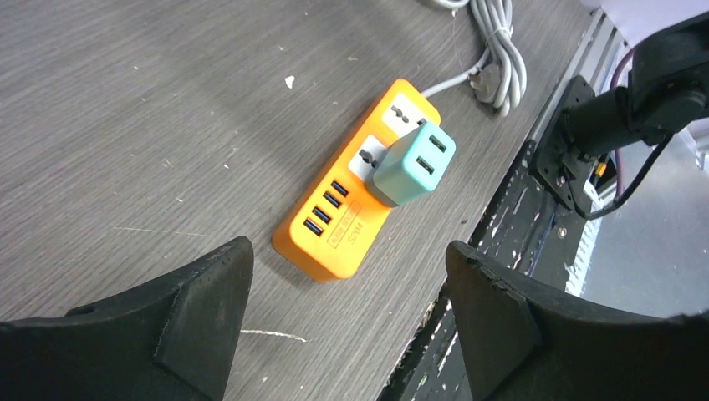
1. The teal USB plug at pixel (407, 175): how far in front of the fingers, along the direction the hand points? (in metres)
0.055 m in the pointing direction.
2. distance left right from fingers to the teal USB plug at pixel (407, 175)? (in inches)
It's 1.2 in to the right.
